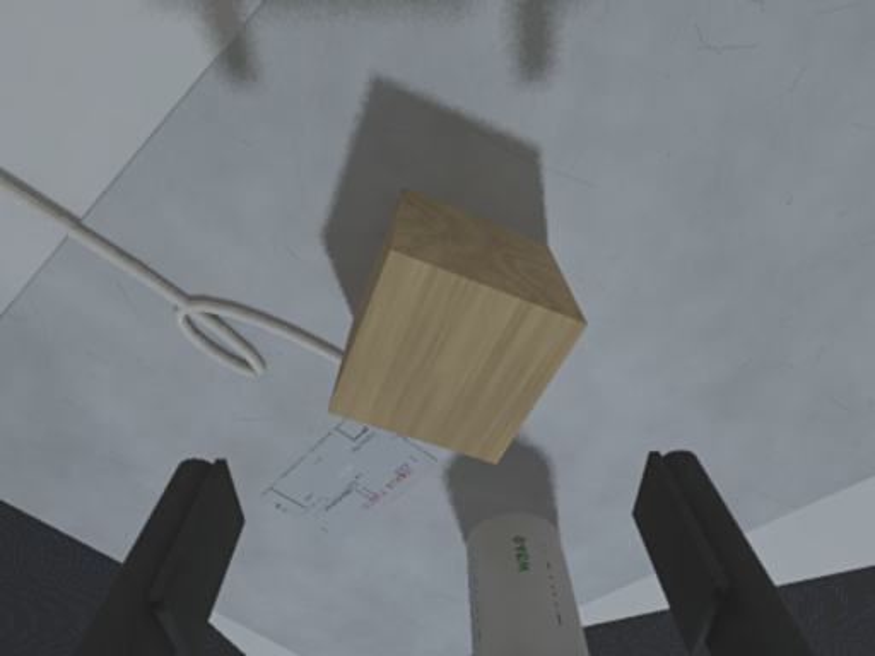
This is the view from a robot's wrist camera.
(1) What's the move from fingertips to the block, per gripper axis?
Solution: 6mm to the right, 3mm up, 56mm forward
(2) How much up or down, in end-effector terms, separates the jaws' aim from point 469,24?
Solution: 80mm up
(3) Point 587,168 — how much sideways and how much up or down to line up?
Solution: 56mm to the right, 35mm up
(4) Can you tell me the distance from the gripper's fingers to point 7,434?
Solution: 260mm
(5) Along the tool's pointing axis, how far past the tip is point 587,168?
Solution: 117mm
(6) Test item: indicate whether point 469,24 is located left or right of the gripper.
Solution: right
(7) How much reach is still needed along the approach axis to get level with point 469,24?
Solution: 117mm
